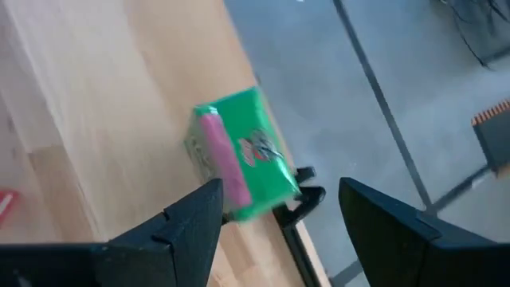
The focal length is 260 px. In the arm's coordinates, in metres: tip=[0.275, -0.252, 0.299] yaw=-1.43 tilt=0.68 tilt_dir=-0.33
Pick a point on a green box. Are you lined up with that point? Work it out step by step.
Green box: at (238, 155)
Going straight down, the gripper lands at: (256, 192)
Offset right in the picture ~ -0.011 m
Offset up in the picture ~ 0.020 m
Picture right, in the arm's axes = (cos(yaw), sin(yaw)) = (cos(-1.43), sin(-1.43)) = (0.140, -0.990)
Picture up, in the arm's axes = (-sin(yaw), cos(yaw)) = (0.990, 0.140)
Move = offset right * picture right + offset up * picture up = -0.011 * (0.140, -0.990) + 0.020 * (0.990, 0.140) = (0.018, 0.014) m
Goal = tip + move = (0.275, -0.252) + (0.018, 0.014) = (0.293, -0.238) m
Length of the move = sqrt(0.018**2 + 0.014**2) = 0.023 m
Lined up (within 0.02 m)? 0.023 >= 0.02, so no
